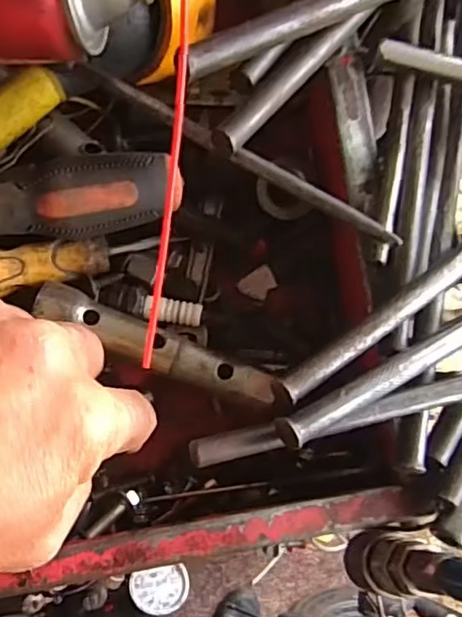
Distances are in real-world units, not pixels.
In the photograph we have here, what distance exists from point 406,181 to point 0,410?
6.50 inches

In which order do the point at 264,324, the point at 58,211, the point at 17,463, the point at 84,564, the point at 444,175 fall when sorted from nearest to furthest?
1. the point at 17,463
2. the point at 84,564
3. the point at 58,211
4. the point at 444,175
5. the point at 264,324

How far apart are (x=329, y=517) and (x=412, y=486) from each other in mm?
33

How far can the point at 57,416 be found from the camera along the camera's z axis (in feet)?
0.528

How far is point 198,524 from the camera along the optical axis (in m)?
0.201

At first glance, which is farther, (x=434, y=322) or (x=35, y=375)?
(x=434, y=322)

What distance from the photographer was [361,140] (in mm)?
233

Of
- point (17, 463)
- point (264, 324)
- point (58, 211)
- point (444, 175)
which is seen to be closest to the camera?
point (17, 463)

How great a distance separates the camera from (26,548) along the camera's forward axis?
0.164 metres

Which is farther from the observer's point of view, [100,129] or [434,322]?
[100,129]

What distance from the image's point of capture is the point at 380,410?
0.196 m

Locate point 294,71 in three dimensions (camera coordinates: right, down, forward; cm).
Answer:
(1.9, -7.7, 21.3)

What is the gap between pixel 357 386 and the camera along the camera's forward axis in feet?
0.623

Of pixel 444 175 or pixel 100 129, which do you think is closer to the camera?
pixel 444 175

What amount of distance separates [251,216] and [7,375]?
147 millimetres

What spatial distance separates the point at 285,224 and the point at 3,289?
12.7 centimetres

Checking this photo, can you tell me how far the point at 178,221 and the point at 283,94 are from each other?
0.237 ft

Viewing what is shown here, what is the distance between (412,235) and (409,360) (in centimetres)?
4.9

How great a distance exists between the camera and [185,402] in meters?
0.264

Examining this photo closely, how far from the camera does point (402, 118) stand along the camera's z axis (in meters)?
0.236

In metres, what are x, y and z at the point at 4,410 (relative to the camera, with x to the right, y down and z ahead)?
(-0.065, 0.029, 0.154)

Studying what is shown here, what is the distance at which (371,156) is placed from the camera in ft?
0.763

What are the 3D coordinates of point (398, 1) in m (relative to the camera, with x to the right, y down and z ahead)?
(0.056, -0.105, 0.233)
